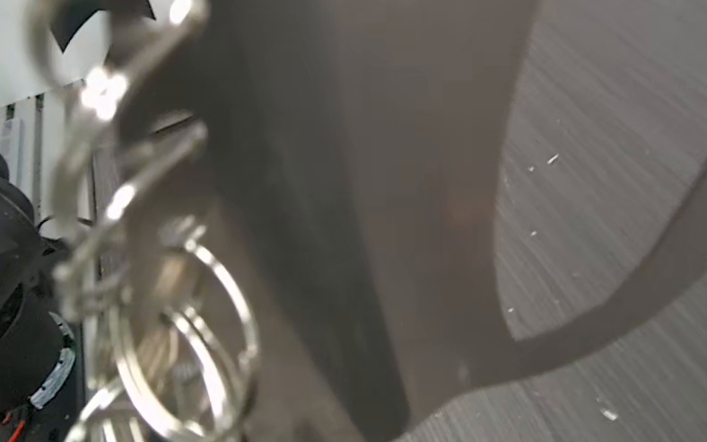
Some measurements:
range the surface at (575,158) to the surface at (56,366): 0.371 meters
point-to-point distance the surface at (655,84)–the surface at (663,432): 0.266 meters
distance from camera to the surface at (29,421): 0.355 meters
